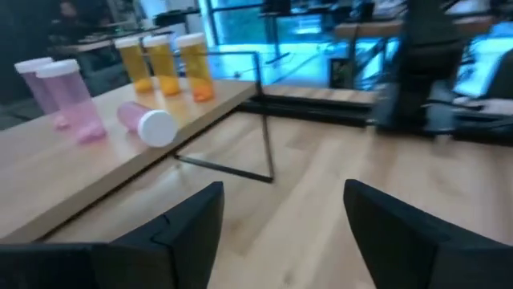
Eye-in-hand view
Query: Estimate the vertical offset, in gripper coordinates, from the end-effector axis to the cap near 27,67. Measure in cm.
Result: Up by 4.5 centimeters.
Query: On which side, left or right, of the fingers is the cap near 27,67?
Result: Left.
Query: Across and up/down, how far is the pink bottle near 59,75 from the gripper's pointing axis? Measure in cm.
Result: Left by 15.7 centimeters / up by 4.1 centimeters.
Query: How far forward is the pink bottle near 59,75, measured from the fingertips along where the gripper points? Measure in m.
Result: Approx. 0.098 meters.
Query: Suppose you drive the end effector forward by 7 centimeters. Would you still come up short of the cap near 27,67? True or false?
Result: True.
